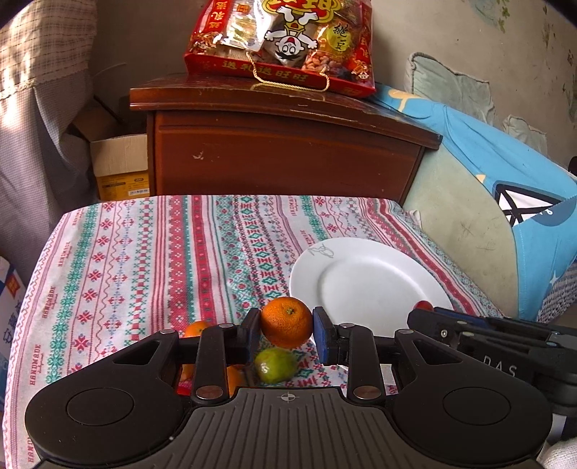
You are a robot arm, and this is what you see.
* **the patterned tablecloth at (144, 259) distance from viewpoint:** 267 mm
* **the mandarin at (287, 321) z-depth:** 136 mm
* **the green citrus at (275, 364) depth (from camera):** 186 mm
* **nearest pick (the surface at (500, 244), the surface at (199, 373)):** the surface at (199, 373)
* **the white plate at (367, 285) z distance from camera:** 303 mm
* **the surface at (146, 68) distance from lens:** 515 mm
